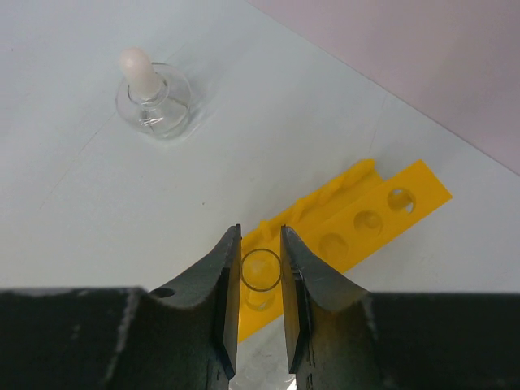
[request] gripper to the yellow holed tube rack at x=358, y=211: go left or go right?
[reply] right
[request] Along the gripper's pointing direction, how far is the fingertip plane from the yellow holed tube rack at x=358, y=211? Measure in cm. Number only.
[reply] 6.4
